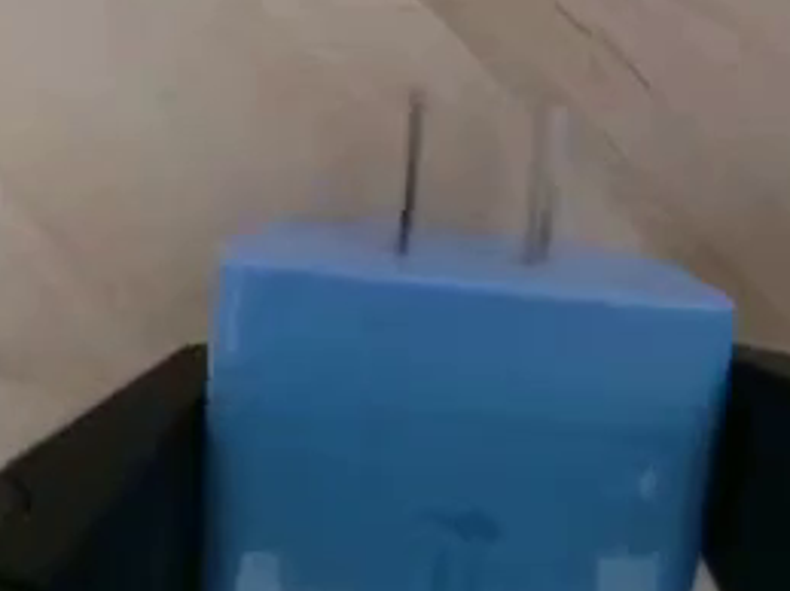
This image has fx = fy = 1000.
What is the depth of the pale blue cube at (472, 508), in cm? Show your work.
True size ≈ 4.2 cm
Edges: (204, 489), (700, 525)
Size in the image = √((700 − 204)² + (525 − 489)²) = 497 px
Distance = focal length × true size ÷ size in the image = 1000 × 4.2 ÷ 497 = 8.5 cm
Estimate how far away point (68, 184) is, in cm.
11.0
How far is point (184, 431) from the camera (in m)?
0.09
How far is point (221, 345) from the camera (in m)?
0.08
